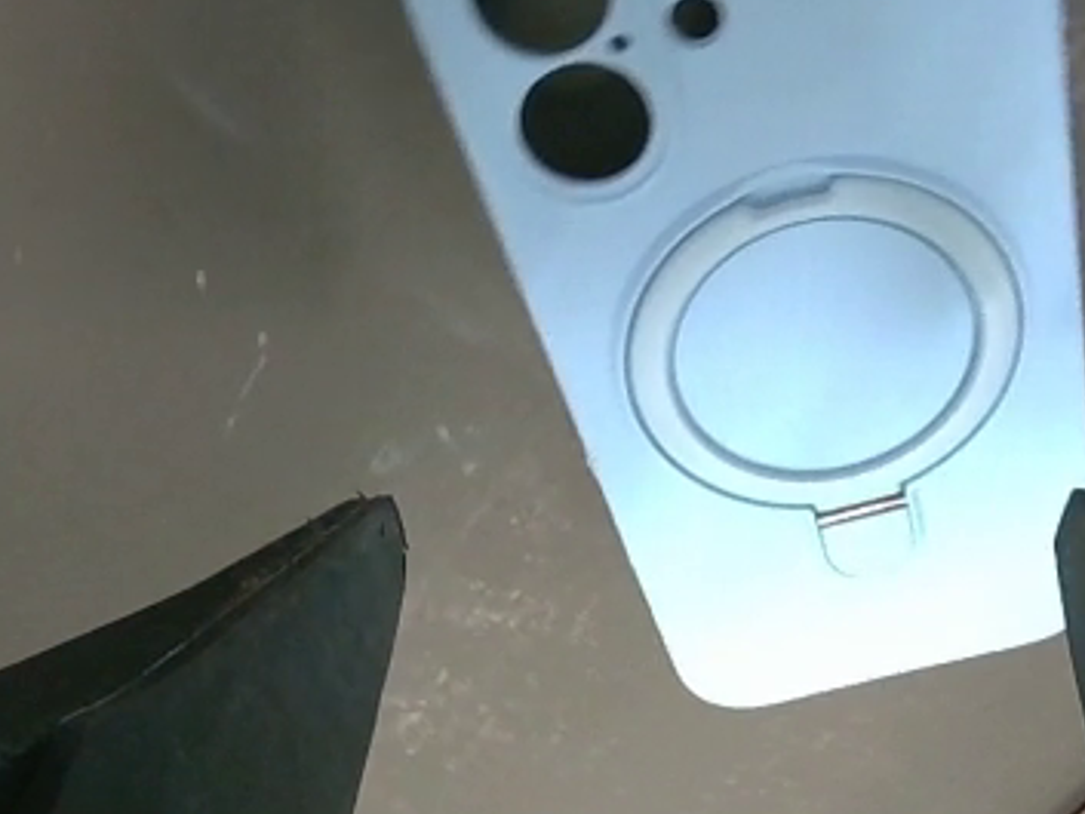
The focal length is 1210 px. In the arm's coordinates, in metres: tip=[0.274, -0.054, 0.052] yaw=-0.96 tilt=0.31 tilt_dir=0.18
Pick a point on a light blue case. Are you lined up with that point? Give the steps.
Light blue case: at (812, 314)
Where the gripper would land: (697, 381)
Gap right in the picture ≈ 0.017 m
Gap up in the picture ≈ 0.010 m
Picture right, in the arm's axes = (cos(yaw), sin(yaw)) = (cos(-0.96), sin(-0.96)) = (0.574, -0.819)
Picture up, in the arm's axes = (-sin(yaw), cos(yaw)) = (0.819, 0.574)
Move = gap right × picture right + gap up × picture up = 0.017 × (0.574, -0.819) + 0.010 × (0.819, 0.574) = (0.018, -0.008) m
New position = tip + move = (0.274, -0.054) + (0.018, -0.008) = (0.292, -0.062) m
Length of the move = √(0.018² + (-0.008)²) = 0.01970 m
Lined up (within 0.02 m)? 0.01970 < 0.02, so yes
